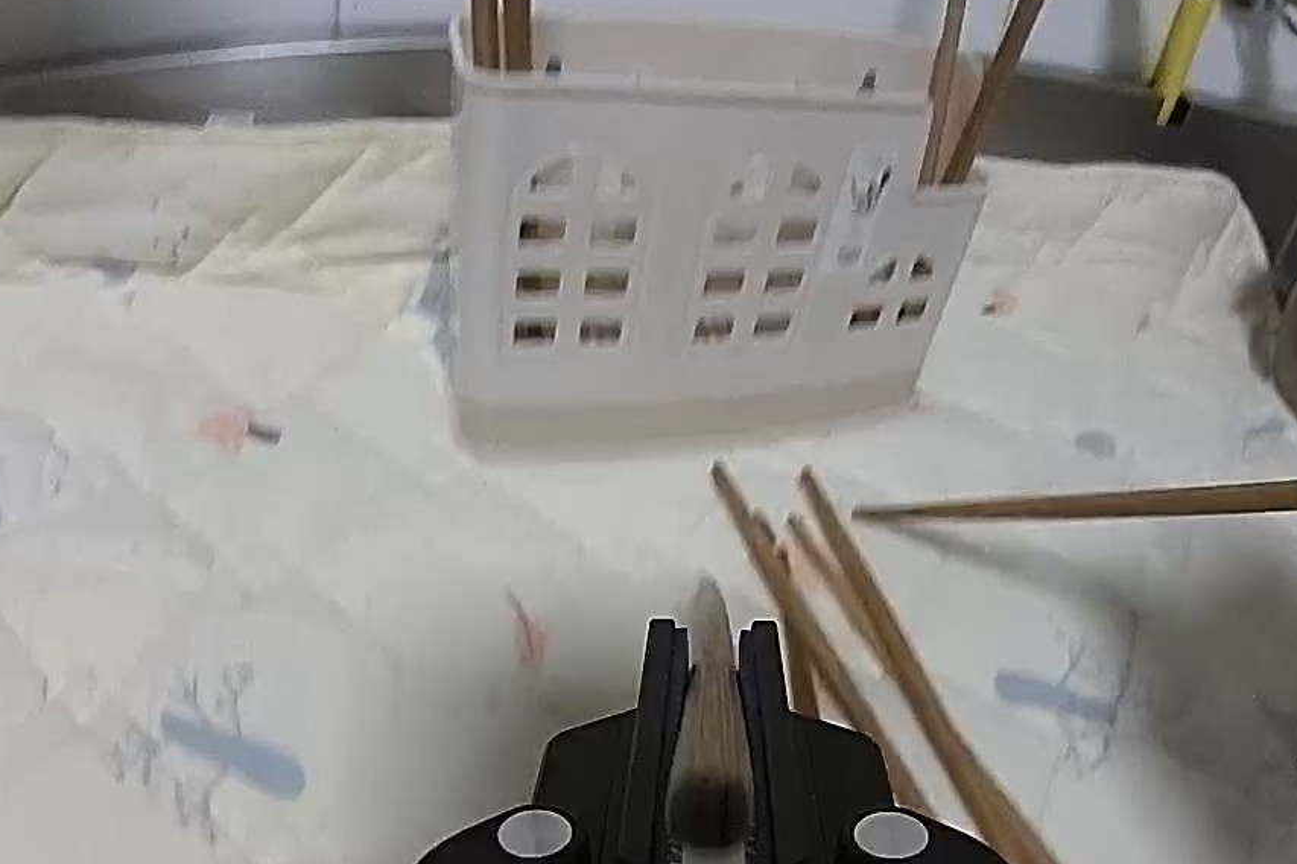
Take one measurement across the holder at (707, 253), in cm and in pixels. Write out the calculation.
True size ≈ 14.9 cm
Edges: (717, 27), (719, 435)
Size in pixels = √((719 − 717)² + (435 − 27)²) = 408 px
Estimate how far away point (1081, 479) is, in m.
0.37
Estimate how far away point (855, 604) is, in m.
0.30
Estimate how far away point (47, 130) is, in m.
0.28
